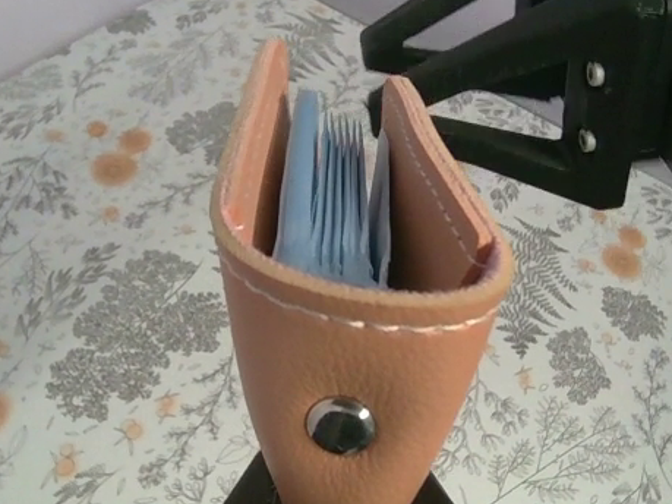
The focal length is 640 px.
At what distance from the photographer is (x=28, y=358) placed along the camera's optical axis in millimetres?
448

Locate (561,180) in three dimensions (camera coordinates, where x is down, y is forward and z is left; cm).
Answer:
(-2.2, 19.5, -6.9)

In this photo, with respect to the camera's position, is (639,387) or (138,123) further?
(138,123)

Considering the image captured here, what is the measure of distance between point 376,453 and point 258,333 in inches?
0.66

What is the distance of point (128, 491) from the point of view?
0.407 meters

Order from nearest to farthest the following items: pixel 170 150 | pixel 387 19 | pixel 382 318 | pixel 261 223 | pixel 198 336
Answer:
pixel 382 318 < pixel 261 223 < pixel 387 19 < pixel 198 336 < pixel 170 150

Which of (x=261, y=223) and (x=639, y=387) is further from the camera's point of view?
(x=639, y=387)

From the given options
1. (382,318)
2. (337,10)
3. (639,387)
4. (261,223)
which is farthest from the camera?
(337,10)

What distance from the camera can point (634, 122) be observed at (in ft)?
0.567

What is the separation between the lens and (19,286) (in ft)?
1.577

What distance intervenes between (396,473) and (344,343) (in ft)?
0.057

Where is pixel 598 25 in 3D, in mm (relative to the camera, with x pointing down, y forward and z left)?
(-57, 160, -66)

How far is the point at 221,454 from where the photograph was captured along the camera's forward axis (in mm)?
433

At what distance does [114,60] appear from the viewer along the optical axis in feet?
2.155

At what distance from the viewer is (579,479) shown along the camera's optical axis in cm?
47.0

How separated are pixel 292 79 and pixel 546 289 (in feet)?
1.135

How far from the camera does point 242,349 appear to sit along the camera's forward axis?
65mm

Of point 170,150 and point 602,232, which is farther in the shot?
point 602,232

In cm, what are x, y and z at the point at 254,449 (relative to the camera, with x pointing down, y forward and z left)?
(13.7, 44.0, 5.7)

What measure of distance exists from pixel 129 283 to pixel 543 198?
1.350 feet

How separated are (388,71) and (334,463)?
0.188 metres

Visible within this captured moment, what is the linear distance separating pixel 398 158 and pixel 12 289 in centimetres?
46.6

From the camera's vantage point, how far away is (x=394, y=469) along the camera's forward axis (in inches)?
2.52
